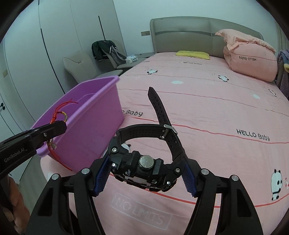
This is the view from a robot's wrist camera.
distant one of the spot at pixel <72, 80>, the all-black watch at <144, 168> ... the spot at pixel <72, 80>
the spot at pixel <144, 132> z distance from camera ... 0.123m
distance camera to the spot at pixel <107, 65> ... 1.593m
the spot at pixel <169, 106> depth (from camera) ... 0.483m
distance the all-black watch at <144, 168> to the spot at pixel <86, 91> ... 0.509m
depth to the spot at pixel <86, 91> ... 0.460m
the spot at pixel <97, 182> distance from lens ... 0.068m
camera depth of the spot at pixel <125, 153> ... 0.091m
